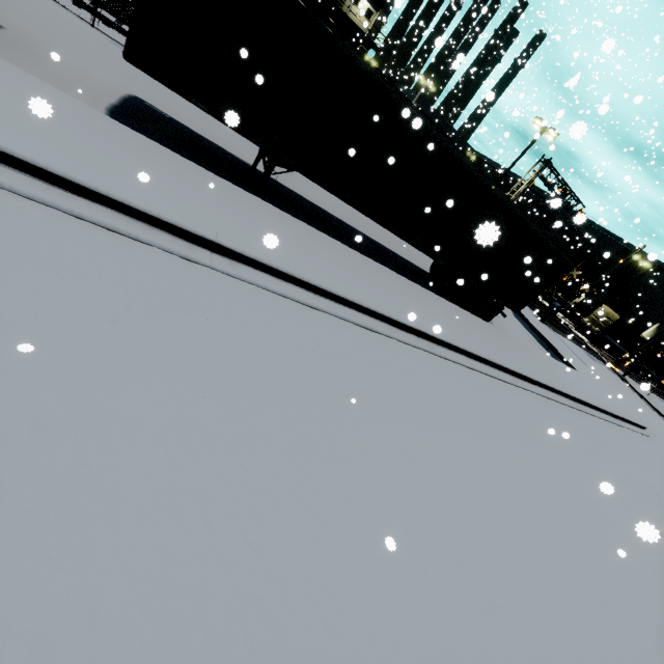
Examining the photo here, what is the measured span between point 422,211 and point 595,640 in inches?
385

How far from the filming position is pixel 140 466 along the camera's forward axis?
103 inches

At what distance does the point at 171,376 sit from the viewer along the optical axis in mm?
3371

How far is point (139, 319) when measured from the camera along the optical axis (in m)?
3.61

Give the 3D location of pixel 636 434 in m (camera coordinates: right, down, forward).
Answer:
(15.26, 5.12, 16.64)

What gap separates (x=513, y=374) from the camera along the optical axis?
34.2ft

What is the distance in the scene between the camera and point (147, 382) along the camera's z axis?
316 centimetres

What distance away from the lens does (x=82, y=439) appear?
252 cm

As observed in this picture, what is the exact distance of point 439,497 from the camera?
4.46 metres

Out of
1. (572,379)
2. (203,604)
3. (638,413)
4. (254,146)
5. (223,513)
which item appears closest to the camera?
(203,604)

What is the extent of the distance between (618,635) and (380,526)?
4282 mm

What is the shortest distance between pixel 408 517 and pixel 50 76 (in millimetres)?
10535

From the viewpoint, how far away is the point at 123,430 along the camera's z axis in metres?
2.75

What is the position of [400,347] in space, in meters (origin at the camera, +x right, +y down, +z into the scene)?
(1.49, 0.33, 7.19)

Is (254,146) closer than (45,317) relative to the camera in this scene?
No

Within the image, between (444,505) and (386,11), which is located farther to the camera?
(386,11)

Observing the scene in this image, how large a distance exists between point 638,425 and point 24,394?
2452 cm

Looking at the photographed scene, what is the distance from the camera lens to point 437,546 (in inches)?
151

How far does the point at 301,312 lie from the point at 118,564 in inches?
162

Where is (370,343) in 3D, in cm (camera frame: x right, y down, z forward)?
(76, 23, 646)

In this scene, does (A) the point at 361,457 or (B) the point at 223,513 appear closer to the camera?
(B) the point at 223,513

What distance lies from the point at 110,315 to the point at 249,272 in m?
2.41

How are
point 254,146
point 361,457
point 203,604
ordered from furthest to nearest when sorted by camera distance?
point 254,146 > point 361,457 > point 203,604
